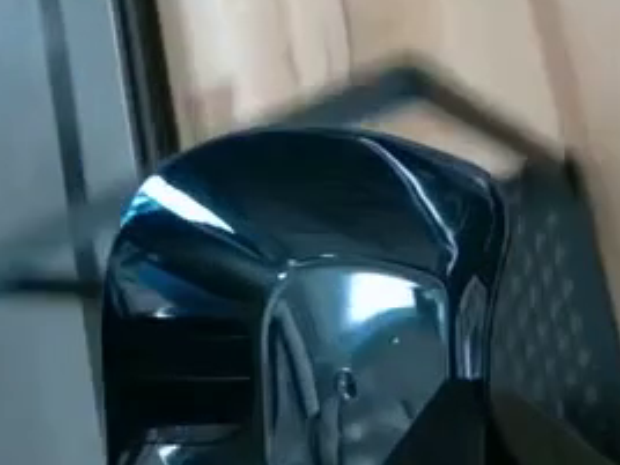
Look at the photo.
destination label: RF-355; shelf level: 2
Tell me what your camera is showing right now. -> A dark, rounded object with a mirror-like panel fills the foreground, with a blurry angled black bar, a textured dark piece on the right, and pale wood-like and grey areas behind.
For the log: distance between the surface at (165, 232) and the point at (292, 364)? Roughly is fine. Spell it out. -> Thirty-four millimetres
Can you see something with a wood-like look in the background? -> Yes, there is a pale, wood-like surface in the background.
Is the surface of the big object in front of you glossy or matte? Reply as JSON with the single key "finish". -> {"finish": "glossy"}
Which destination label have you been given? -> The destination label is RF-355.
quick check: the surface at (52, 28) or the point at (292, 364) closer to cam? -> The point at (292, 364)
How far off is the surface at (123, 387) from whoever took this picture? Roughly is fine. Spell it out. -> One hundred forty-six millimetres
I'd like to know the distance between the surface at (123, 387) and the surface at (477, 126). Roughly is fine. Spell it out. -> One hundred forty-six millimetres
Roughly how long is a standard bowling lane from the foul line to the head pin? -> About 18 metres (60 feet)
